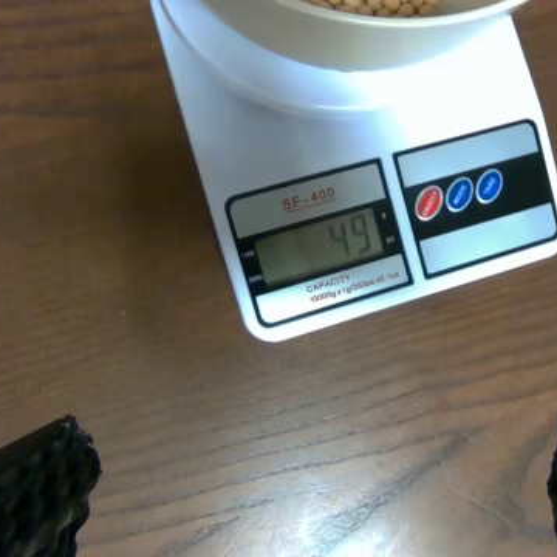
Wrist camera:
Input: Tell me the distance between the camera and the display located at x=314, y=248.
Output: around 8.2 in
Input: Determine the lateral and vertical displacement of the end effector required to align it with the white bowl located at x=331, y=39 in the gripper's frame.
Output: 0.1 in to the right and 2.8 in up
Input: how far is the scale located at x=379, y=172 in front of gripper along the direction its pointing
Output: around 5.4 in
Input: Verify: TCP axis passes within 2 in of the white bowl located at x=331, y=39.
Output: no
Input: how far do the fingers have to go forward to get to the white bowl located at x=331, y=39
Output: around 3.4 in
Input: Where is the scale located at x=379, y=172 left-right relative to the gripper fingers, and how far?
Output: 0.9 in to the right
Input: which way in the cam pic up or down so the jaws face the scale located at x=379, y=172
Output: up
